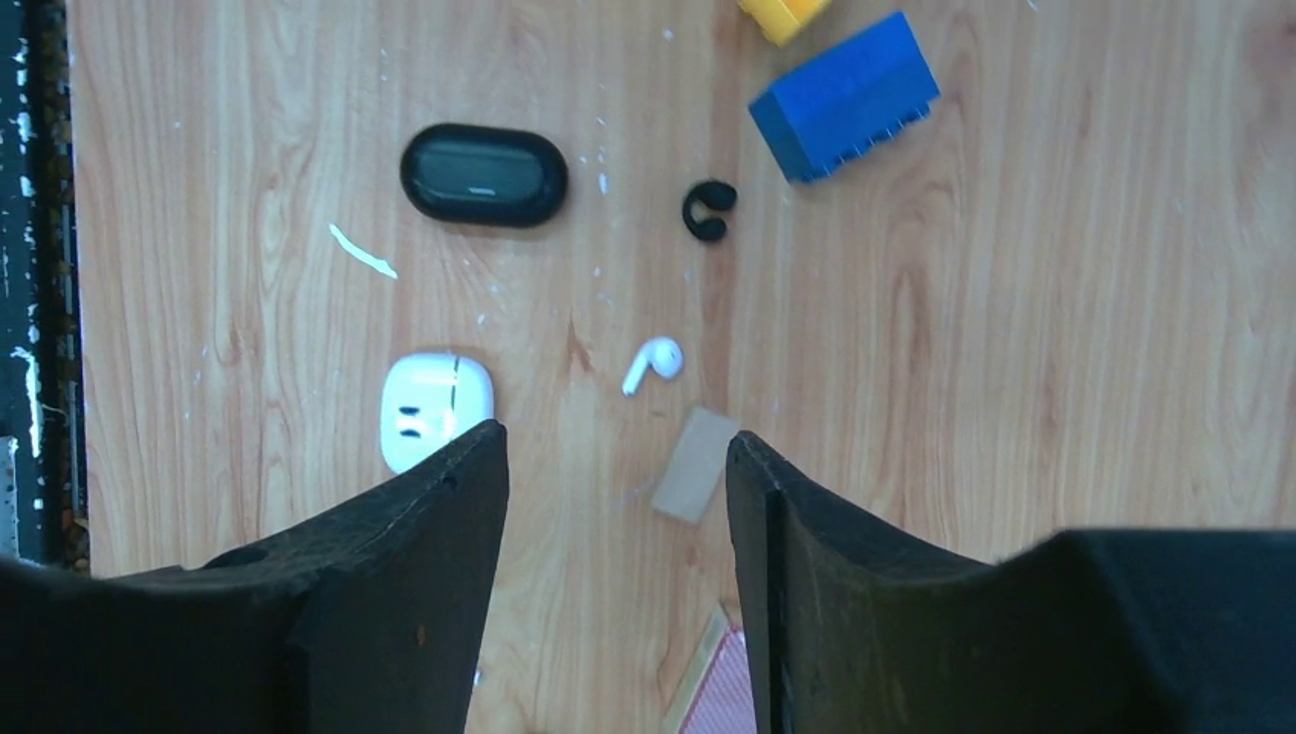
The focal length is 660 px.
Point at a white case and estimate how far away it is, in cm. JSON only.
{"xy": [433, 405], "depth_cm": 26.4}
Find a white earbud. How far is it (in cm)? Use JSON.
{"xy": [654, 361], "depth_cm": 29.0}
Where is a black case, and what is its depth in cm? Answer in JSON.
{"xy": [483, 173], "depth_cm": 25.9}
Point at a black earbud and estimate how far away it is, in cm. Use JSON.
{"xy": [708, 208], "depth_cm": 29.3}
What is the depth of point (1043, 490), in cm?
33.3
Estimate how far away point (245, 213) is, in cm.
26.9
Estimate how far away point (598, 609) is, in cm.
30.8
